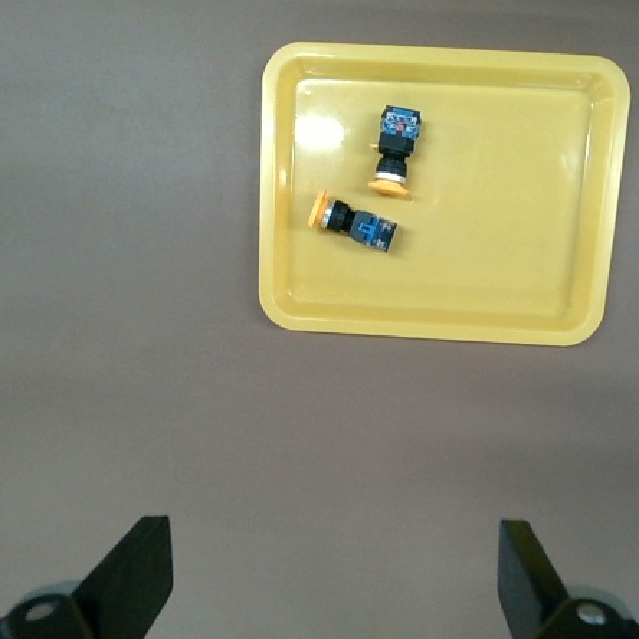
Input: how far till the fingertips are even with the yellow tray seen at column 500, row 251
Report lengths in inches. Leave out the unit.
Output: 15.7
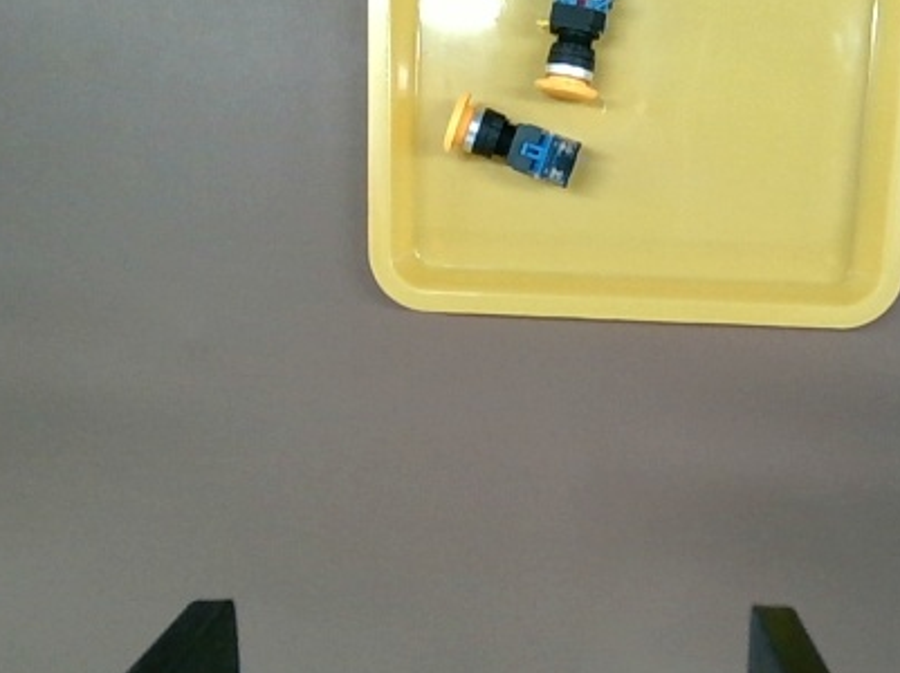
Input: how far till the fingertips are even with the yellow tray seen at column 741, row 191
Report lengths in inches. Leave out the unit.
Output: 15.8
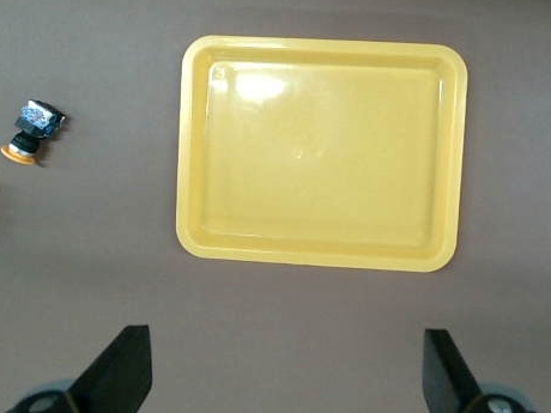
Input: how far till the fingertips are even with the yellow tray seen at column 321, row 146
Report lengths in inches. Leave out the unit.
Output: 16.3
